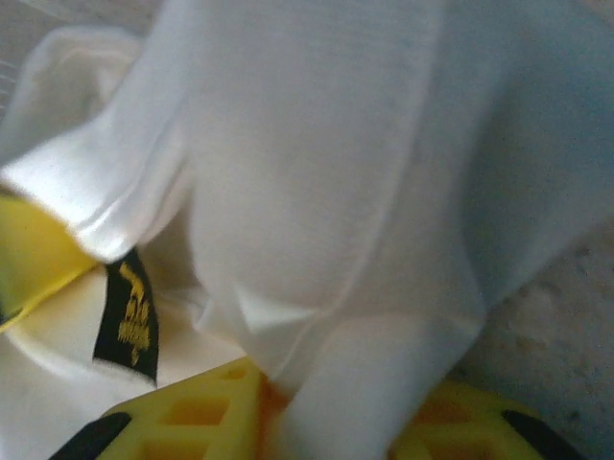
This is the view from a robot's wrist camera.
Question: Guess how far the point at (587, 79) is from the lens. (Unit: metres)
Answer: ~0.071 m.

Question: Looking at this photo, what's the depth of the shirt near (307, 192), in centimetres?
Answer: ~7.3 cm.

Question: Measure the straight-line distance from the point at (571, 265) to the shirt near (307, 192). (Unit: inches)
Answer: ~2.0 in.

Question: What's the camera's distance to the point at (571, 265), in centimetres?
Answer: ~7.0 cm.

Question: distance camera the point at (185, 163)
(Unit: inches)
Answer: ~3.4 in.

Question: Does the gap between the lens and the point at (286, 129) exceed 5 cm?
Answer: Yes.

